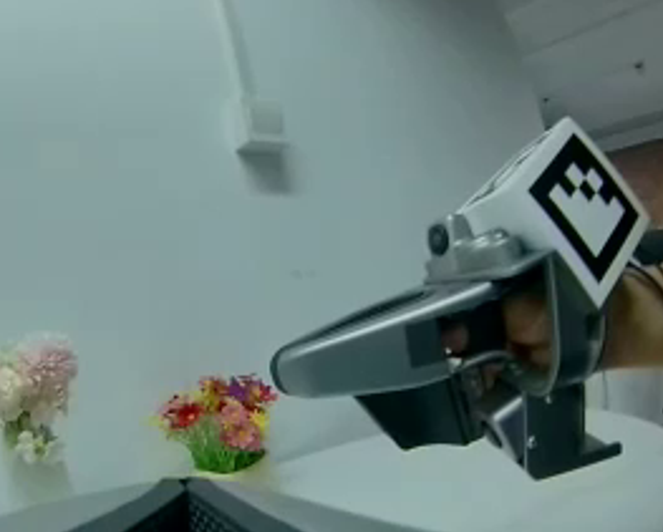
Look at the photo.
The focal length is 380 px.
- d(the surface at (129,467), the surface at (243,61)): 72.5 cm.
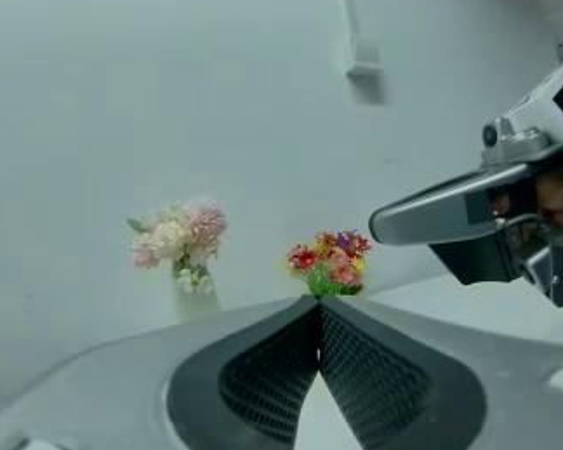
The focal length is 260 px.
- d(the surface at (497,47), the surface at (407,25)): 61.6 cm.
